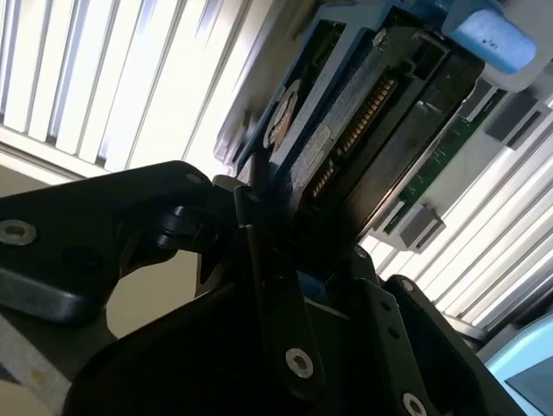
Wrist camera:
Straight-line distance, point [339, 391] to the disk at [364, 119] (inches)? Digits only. 2.9
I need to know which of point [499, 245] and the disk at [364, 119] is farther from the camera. point [499, 245]
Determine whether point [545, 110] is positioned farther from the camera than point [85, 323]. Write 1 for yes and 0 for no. 1
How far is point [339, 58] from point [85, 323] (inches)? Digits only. 4.4
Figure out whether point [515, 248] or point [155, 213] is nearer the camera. point [155, 213]
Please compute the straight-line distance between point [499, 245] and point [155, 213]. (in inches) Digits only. 13.8
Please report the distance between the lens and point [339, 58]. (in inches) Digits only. 5.0
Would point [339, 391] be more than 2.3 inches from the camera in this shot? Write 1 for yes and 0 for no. 1
